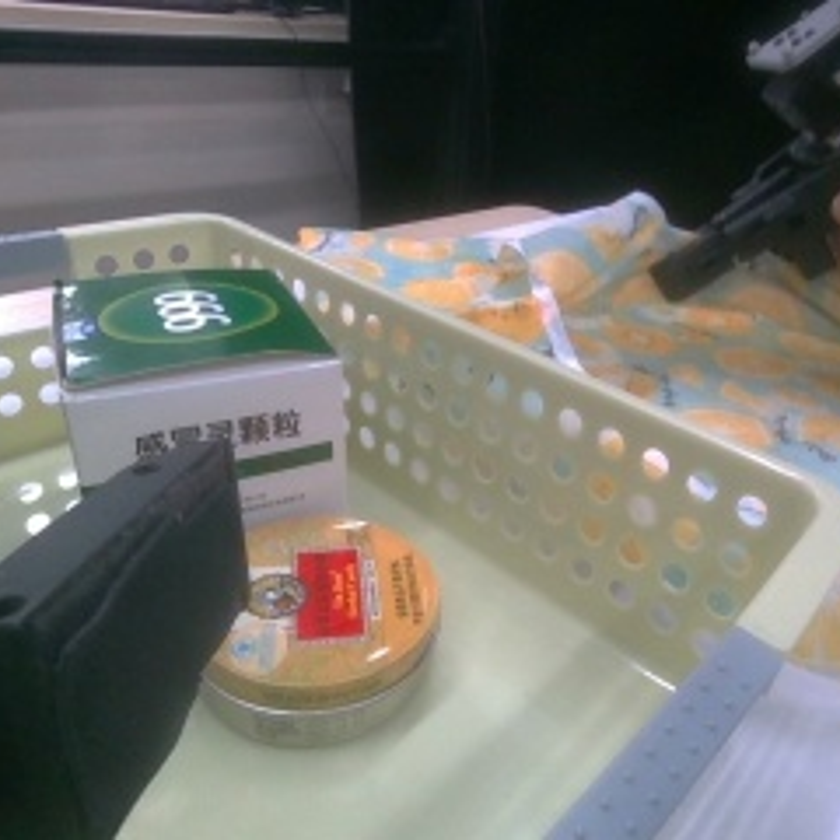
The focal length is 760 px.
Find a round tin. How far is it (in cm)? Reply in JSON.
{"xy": [316, 670], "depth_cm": 19.7}
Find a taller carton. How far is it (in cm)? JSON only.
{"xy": [190, 348], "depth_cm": 22.1}
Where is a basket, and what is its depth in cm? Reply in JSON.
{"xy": [621, 537], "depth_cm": 23.1}
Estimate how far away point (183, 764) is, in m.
0.194
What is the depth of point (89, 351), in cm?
21.7
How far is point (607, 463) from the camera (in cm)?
22.7
